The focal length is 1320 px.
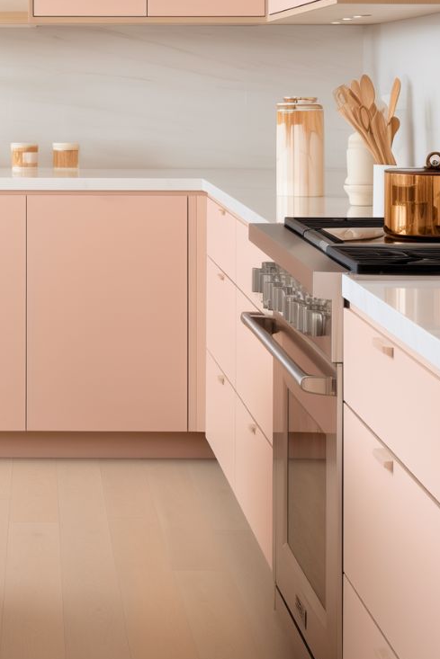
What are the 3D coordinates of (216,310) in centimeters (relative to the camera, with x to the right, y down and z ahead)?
(-1, -6, 412)

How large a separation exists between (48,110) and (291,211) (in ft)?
5.46

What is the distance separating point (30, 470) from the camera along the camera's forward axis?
14.3 feet

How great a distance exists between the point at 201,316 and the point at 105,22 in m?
1.07

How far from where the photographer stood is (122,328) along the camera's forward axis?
4.39 meters

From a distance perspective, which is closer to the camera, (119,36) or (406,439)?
(406,439)

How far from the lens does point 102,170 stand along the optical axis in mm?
4832

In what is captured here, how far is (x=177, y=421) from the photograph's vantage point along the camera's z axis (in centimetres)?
445

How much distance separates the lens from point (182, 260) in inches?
172

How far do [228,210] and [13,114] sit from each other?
138 centimetres

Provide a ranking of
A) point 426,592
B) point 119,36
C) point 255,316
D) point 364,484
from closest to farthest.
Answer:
point 426,592
point 364,484
point 255,316
point 119,36

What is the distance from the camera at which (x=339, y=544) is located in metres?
2.39

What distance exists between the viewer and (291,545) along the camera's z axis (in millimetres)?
2851

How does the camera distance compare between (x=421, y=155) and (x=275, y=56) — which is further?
(x=275, y=56)

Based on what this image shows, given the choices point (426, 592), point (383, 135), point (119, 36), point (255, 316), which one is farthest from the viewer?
point (119, 36)

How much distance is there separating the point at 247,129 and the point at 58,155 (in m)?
0.77

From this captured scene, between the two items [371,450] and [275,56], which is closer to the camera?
[371,450]

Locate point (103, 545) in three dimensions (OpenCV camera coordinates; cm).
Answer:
(-32, 58, 364)

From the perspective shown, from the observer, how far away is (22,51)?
4862mm

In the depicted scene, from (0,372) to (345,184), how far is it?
1335 mm

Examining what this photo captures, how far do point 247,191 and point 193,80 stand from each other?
3.56ft

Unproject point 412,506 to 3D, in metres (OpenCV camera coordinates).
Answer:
(0.27, 0.25, 1.95)

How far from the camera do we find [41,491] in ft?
13.6
